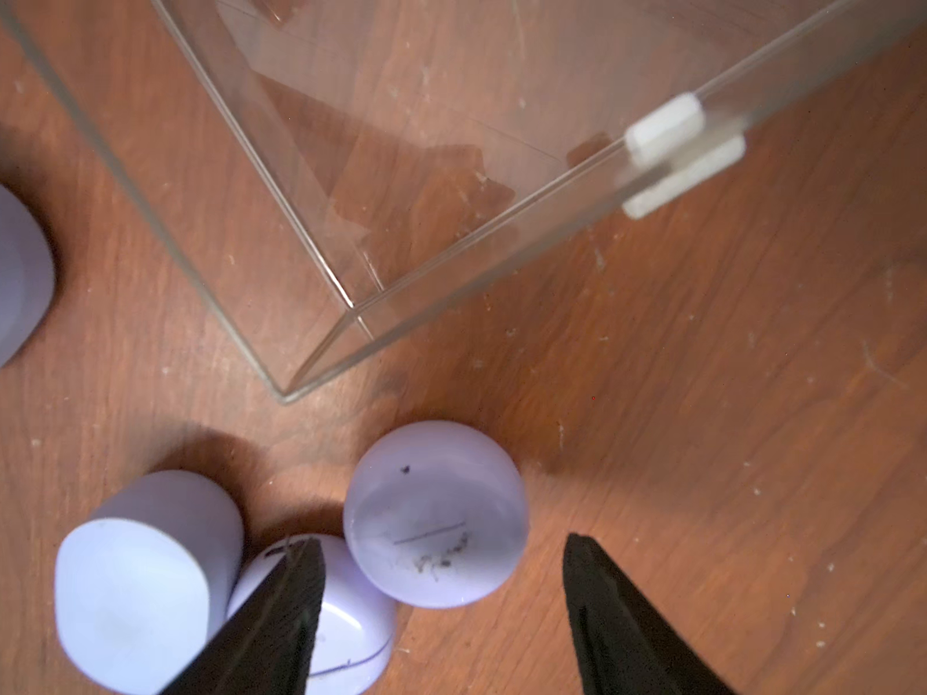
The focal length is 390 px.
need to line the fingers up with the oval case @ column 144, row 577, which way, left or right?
left
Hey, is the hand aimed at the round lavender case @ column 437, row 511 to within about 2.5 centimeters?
yep
